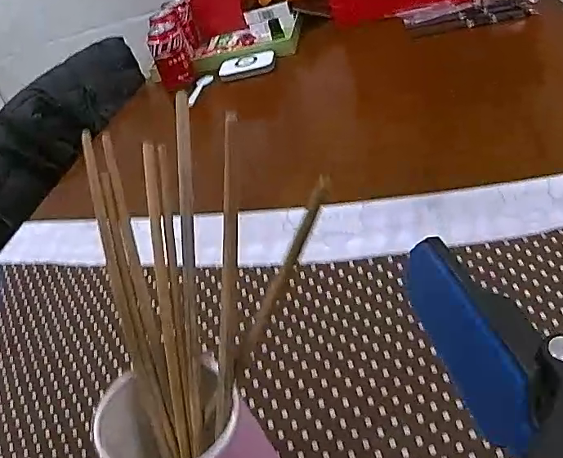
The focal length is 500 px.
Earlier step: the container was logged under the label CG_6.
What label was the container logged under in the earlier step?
CG_6
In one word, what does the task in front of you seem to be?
Sorting
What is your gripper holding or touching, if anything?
Nothing that can be seen
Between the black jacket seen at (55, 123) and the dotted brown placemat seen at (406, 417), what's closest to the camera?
the dotted brown placemat
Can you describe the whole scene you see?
A cup holding several thin wooden sticks that look like chopsticks stands in front of a brown surface with pale dots. Behind it is a brown wooden tabletop with red cans, a green-edged box and other small items at the far end. Something black and padded is at the left, and a blue and black gripper finger shows at the right.
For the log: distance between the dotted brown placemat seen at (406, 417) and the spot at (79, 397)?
256mm
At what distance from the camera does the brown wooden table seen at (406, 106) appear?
609mm
